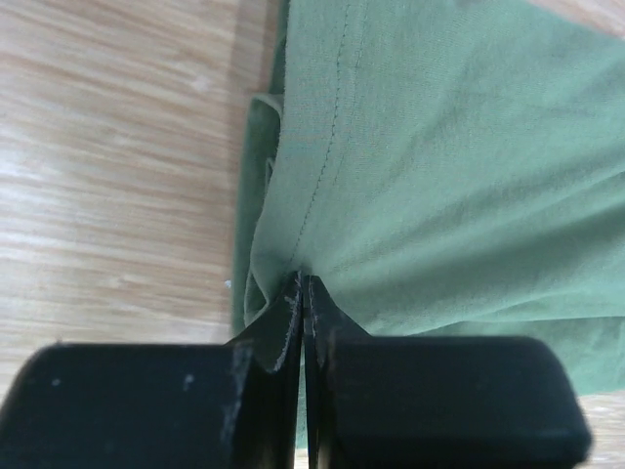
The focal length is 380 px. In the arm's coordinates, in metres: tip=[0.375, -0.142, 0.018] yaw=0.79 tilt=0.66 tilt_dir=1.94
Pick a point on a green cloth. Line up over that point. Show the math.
Green cloth: at (441, 178)
Spot straight below the gripper: (302, 281)
Offset right in the picture ~ 0.057 m
Offset up in the picture ~ 0.039 m
Picture right, in the arm's axes = (cos(yaw), sin(yaw)) = (cos(0.79), sin(0.79)) = (0.704, 0.710)
Picture up, in the arm's axes = (-sin(yaw), cos(yaw)) = (-0.710, 0.704)
Move = offset right * picture right + offset up * picture up = 0.057 * (0.704, 0.710) + 0.039 * (-0.710, 0.704) = (0.012, 0.068) m
New position = tip + move = (0.375, -0.142) + (0.012, 0.068) = (0.387, -0.074) m
Length of the move = sqrt(0.012**2 + 0.068**2) = 0.069 m
Lined up to begin with (within 0.02 m)? 0.069 >= 0.02, so no
